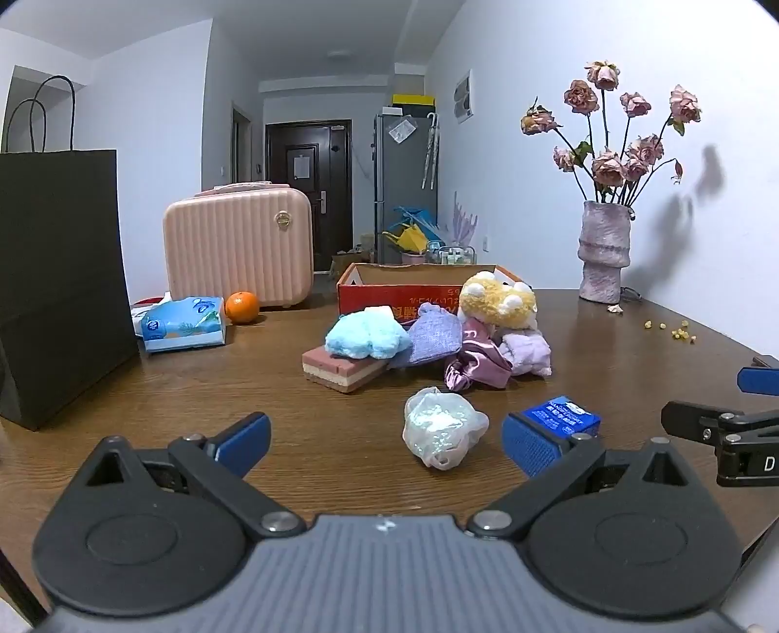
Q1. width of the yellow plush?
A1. ~5.8 cm

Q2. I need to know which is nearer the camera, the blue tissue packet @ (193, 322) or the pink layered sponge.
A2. the pink layered sponge

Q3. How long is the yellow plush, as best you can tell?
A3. ~9.9 cm

